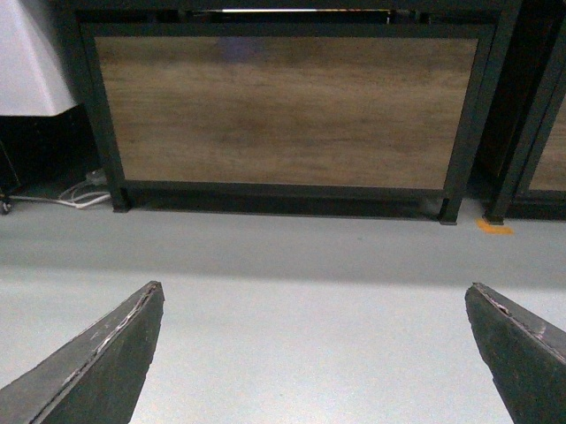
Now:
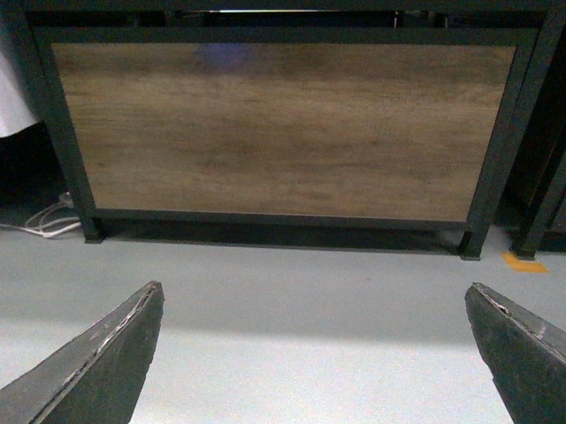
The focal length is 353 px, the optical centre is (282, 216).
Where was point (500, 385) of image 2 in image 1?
on the gripper
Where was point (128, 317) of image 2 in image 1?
on the gripper
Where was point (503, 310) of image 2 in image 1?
on the gripper
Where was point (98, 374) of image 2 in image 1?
on the gripper
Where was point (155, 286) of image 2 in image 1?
on the gripper
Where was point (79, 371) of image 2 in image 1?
on the gripper
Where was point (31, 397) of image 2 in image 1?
on the gripper
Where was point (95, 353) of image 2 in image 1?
on the gripper
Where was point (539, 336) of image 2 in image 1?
on the gripper
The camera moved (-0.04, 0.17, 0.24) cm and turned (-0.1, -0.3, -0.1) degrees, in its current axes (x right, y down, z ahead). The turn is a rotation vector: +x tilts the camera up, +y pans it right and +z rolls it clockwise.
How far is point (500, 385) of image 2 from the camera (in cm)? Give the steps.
In image 1: it moves with the camera, so can't triangulate
Estimated depth ≈ 8.7 cm
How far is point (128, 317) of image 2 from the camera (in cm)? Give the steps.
In image 1: it moves with the camera, so can't triangulate
Estimated depth ≈ 8.1 cm
